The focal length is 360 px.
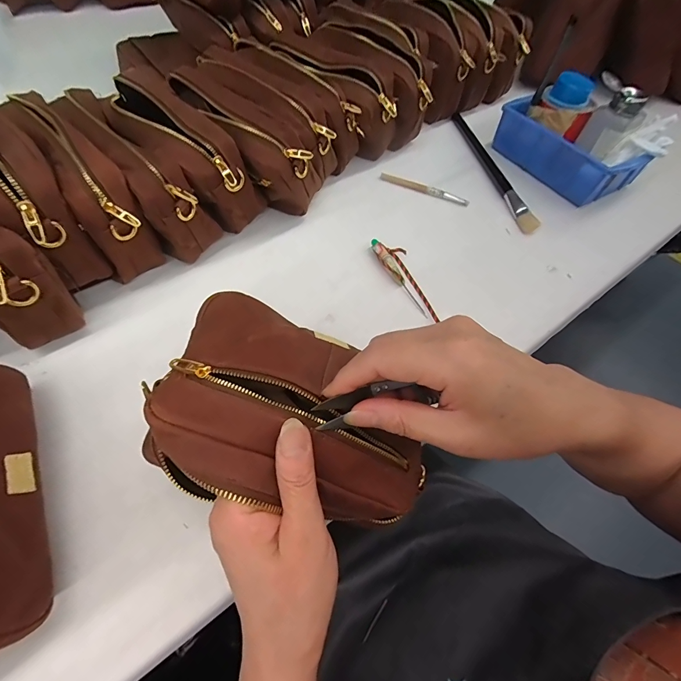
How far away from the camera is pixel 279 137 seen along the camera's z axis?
385mm

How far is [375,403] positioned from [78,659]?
0.248 m

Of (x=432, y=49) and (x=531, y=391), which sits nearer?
(x=531, y=391)

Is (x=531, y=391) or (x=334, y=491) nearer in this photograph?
(x=531, y=391)

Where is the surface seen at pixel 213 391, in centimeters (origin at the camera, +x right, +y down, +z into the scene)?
(-7.0, 2.8, 19.8)

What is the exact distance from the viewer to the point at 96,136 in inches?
13.04

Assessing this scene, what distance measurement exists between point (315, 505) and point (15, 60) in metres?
0.899

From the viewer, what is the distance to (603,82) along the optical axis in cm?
50.7

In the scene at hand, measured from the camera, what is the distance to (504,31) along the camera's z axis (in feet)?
1.982

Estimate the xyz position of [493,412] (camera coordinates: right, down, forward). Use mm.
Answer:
(73, 34, 173)

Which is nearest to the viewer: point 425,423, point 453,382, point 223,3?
point 453,382

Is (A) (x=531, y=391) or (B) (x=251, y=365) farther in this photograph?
(B) (x=251, y=365)

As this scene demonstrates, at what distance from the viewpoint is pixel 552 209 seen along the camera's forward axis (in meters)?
0.553

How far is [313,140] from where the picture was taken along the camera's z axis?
0.418 metres

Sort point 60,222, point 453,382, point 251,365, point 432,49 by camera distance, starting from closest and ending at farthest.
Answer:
point 453,382 < point 251,365 < point 60,222 < point 432,49

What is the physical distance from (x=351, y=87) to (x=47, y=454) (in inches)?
19.61

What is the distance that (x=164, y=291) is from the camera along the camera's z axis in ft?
1.287

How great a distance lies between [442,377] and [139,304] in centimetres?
34.0

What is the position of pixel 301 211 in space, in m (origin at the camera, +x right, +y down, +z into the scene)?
(-0.050, -0.163, 0.458)

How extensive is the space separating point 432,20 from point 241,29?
0.970ft

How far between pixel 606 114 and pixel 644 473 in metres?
0.503

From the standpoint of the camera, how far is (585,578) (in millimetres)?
247

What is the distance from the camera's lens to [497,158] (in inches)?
23.06
